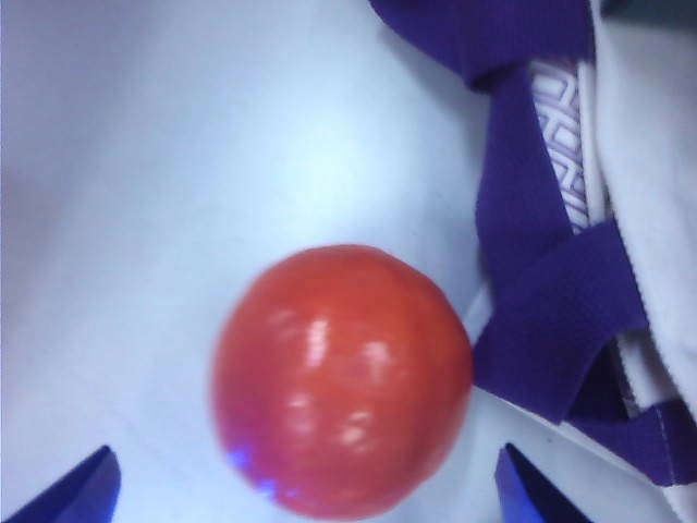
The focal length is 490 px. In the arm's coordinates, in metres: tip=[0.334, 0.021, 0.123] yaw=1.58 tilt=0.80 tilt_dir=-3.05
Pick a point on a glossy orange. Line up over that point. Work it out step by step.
Glossy orange: pixel (342, 369)
Going straight down, the gripper lands at: (327, 439)
Error right in the image ≈ 0.003 m
Error up in the image ≈ 0.016 m
Image right, in the arm's axes = (cos(yaw), sin(yaw)) = (cos(1.58), sin(1.58)) = (-0.009, 1.000)
Image up, in the arm's axes = (-sin(yaw), cos(yaw)) = (-1.000, -0.009)
Move = error right × image right + error up × image up = 0.003 × (-0.009, 1.000) + 0.016 × (-1.000, -0.009) = (-0.016, 0.003) m
Goal = tip + move = (0.334, 0.021) + (-0.016, 0.003) = (0.318, 0.024) m
Distance to move = √((-0.016)² + 0.003²) = 0.016 m
Already lined up (within 0.02 m)? 0.016 < 0.02, so yes
